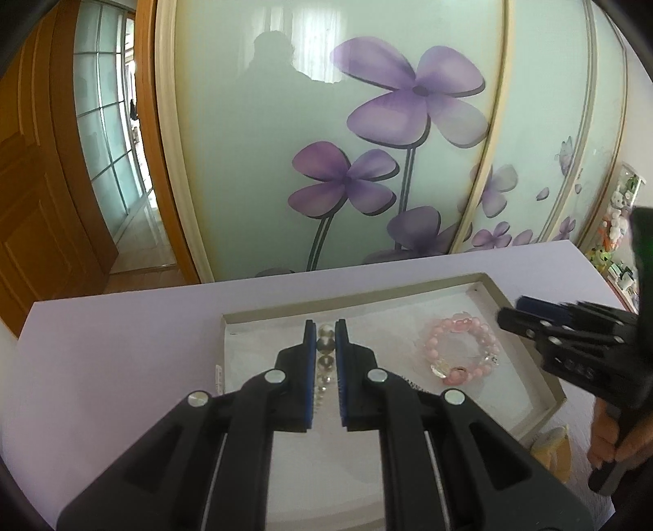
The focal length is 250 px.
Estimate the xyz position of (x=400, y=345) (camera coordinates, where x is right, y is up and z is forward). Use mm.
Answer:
(70, -73, 217)

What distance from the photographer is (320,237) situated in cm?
67.4

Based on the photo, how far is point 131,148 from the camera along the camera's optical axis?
5.524 feet

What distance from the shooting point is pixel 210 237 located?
591 millimetres

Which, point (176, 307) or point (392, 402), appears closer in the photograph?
point (392, 402)

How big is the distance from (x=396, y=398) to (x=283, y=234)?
60.4cm

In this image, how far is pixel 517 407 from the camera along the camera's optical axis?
0.16 metres

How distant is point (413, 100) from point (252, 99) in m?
0.36

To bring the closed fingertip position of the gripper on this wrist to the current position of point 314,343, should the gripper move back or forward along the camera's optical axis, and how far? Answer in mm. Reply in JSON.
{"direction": "back", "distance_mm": 28}

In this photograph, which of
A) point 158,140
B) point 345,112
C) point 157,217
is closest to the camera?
point 158,140

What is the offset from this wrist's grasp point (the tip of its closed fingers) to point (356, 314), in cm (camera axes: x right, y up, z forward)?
(3.0, -1.1, 10.6)

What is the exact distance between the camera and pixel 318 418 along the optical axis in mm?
165

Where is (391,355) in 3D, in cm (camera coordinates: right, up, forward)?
(5.9, -7.9, 20.9)

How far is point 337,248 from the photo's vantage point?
28.10 inches

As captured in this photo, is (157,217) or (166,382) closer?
(166,382)

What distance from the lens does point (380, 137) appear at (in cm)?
51.4

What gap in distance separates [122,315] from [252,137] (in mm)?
411

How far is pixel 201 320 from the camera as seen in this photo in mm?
225

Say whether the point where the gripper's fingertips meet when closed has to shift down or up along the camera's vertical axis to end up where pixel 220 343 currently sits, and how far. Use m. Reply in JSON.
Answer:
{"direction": "down", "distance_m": 0.028}

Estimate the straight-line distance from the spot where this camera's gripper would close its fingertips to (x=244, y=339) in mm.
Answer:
109

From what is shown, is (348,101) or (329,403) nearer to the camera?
(329,403)

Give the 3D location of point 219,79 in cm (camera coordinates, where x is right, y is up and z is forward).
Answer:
(-20.3, 36.0, 34.9)

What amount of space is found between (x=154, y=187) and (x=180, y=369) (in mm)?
439

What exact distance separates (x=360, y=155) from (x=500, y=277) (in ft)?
1.32

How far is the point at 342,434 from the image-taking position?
157mm

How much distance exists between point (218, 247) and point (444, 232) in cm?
70.1

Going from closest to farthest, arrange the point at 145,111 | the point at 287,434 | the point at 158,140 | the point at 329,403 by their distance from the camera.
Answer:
the point at 287,434
the point at 329,403
the point at 145,111
the point at 158,140
